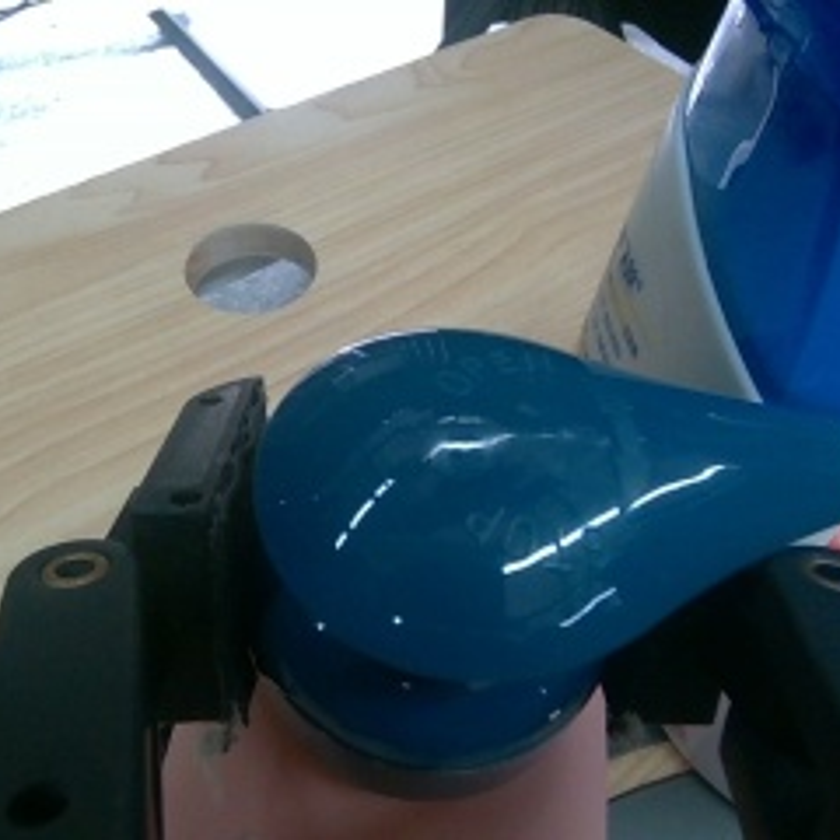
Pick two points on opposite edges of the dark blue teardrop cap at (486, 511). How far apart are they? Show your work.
Physical span ≈ 5.1 cm
Edges: (267, 673), (659, 385)
Apparent span = √((659 - 267)² + (673 - 385)²) = 486 px
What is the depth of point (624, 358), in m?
0.111
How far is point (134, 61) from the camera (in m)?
1.476
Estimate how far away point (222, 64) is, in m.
1.458
